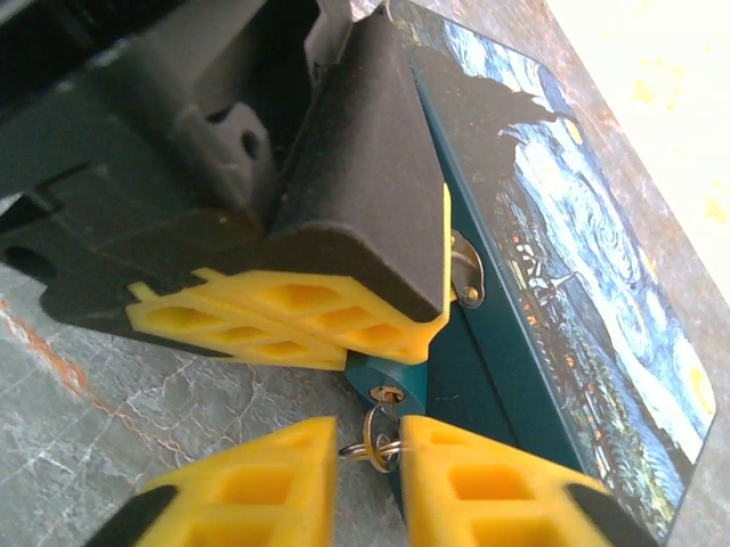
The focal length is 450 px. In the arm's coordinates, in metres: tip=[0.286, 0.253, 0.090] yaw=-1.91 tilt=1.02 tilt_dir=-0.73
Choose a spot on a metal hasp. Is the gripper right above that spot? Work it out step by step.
Metal hasp: pixel (468, 272)
Where the gripper would land: (359, 439)
Gap right in the image ~ 0.026 m
Gap up in the image ~ 0.042 m
Image right, in the arm's axes = (cos(yaw), sin(yaw)) = (cos(-1.91), sin(-1.91)) = (-0.333, -0.943)
Image up, in the arm's axes = (-sin(yaw), cos(yaw)) = (0.943, -0.333)
Move = gap right * image right + gap up * image up = 0.026 * (-0.333, -0.943) + 0.042 * (0.943, -0.333) = (0.031, -0.039) m
Goal = tip + move = (0.286, 0.253) + (0.031, -0.039) = (0.317, 0.214) m
Length of the move = sqrt(0.031**2 + (-0.039)**2) = 0.050 m
Lined up (within 0.02 m)? 0.050 >= 0.02, so no
